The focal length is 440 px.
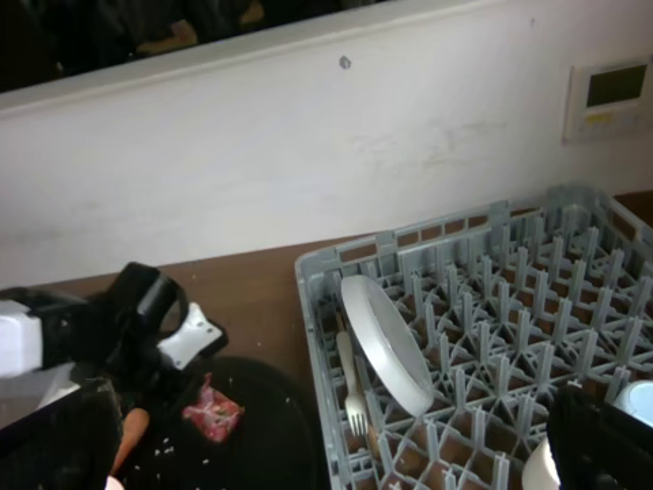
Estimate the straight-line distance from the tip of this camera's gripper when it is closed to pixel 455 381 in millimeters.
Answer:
506

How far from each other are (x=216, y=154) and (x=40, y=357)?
1.559ft

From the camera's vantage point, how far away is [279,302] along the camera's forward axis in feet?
2.570

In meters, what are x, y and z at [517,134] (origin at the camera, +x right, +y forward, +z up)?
(0.325, 0.745, 0.188)

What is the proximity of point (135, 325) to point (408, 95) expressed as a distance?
52.6cm

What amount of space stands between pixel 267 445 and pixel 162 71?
22.68 inches

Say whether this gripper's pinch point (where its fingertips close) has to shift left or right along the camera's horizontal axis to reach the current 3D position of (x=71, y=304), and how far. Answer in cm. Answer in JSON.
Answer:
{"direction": "left", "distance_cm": 24.3}

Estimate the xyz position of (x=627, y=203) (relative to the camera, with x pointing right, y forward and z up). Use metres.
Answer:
(0.548, 0.794, 0.075)

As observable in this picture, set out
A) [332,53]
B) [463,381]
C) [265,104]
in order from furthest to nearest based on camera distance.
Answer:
[265,104], [332,53], [463,381]

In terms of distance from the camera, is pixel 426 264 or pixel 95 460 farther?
pixel 426 264

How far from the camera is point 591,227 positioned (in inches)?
26.33

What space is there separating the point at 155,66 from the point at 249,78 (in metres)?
0.153

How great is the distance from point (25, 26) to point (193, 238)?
0.443 metres

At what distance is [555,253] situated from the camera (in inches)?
26.21

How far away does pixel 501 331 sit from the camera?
24.55 inches

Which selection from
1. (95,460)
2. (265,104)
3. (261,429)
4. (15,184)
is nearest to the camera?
(95,460)

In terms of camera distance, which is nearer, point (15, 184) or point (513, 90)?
point (513, 90)

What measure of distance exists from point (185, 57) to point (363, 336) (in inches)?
20.88

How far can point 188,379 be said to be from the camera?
1.781 feet

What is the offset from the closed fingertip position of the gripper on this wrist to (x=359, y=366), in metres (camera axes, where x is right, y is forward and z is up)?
(0.046, 0.510, -0.132)

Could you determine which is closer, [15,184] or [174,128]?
[174,128]

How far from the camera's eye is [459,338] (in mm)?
630

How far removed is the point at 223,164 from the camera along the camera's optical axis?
0.790 metres

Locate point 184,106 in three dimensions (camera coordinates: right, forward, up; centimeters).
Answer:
(-23.4, 72.6, 22.8)

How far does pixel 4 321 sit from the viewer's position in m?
0.362

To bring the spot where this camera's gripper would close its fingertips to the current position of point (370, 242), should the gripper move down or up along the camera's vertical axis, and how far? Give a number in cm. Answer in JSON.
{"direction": "up", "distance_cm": 3.8}

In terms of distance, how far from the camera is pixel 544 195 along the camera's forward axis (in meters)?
0.701
